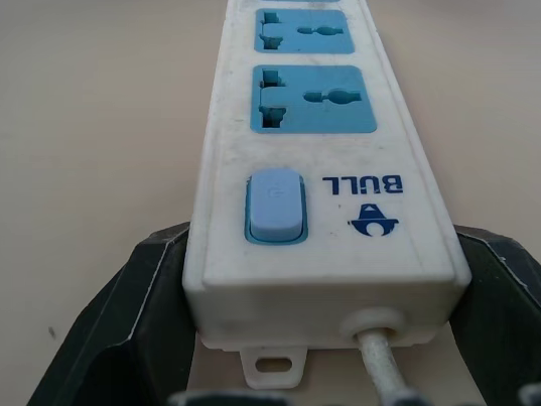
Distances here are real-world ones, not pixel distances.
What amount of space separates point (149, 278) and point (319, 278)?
3.0 cm

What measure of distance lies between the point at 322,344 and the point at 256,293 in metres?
0.024

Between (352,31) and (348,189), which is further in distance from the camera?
(352,31)

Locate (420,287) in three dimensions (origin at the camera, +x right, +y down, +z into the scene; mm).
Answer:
(28, 16, 73)

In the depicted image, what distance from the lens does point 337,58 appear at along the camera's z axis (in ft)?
0.406

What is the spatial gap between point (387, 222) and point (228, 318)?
3.7cm

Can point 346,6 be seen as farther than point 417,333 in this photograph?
Yes

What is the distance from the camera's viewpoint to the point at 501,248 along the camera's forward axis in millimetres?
71

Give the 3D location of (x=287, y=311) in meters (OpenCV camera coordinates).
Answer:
(0.003, 0.021, 0.077)

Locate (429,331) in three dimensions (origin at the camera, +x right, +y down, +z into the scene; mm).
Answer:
(34, 27, 83)

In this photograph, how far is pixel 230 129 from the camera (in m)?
0.099

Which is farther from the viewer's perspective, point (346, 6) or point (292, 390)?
point (346, 6)

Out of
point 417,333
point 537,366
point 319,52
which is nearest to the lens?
point 537,366

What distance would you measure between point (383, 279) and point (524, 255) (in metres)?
0.025

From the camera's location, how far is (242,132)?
0.320ft

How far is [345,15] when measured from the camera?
0.477 ft

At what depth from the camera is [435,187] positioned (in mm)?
86

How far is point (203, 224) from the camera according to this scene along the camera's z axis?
0.259 ft

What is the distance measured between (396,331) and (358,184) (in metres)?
0.032

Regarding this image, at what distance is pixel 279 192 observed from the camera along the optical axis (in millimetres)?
80

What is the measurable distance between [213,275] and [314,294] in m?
0.019

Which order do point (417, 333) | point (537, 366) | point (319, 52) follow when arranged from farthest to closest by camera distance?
point (319, 52) → point (417, 333) → point (537, 366)

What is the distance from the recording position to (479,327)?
0.236ft
